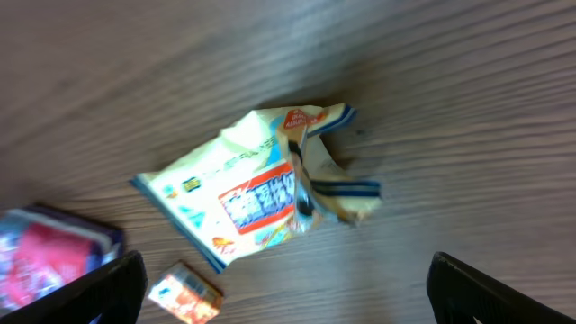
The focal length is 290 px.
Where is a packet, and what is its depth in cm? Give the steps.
Pixel: (256, 185)
Edge pixels: (235, 124), (278, 242)
Apparent size = √((278 - 235)² + (242 - 124)²) = 126 px
Real size ≈ 11.2 cm
Depth = focal length · real size / apparent size = 290 · 11.2 / 126 = 25.8 cm
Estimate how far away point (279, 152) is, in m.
0.237
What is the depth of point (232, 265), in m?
0.337
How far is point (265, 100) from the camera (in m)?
0.256
